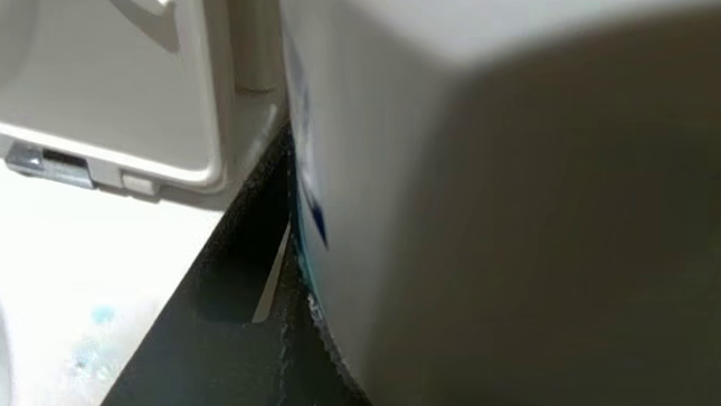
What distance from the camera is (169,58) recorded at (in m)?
0.377

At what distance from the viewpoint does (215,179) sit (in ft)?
1.466

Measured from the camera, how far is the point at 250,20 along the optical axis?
0.380 metres

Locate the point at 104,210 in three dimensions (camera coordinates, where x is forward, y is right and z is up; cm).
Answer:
(47.9, -16.6, -0.4)

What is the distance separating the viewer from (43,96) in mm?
423

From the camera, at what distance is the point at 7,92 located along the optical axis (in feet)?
1.406

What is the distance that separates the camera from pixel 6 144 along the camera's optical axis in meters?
0.474

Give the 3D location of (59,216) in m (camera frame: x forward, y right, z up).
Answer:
(0.475, -0.192, -0.007)

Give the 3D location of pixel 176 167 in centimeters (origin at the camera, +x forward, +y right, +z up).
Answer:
(44.9, -11.3, 2.3)

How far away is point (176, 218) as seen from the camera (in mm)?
481

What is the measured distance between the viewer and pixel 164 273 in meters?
0.465

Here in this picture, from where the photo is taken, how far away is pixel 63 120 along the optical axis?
17.26 inches

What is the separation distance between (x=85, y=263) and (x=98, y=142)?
77mm
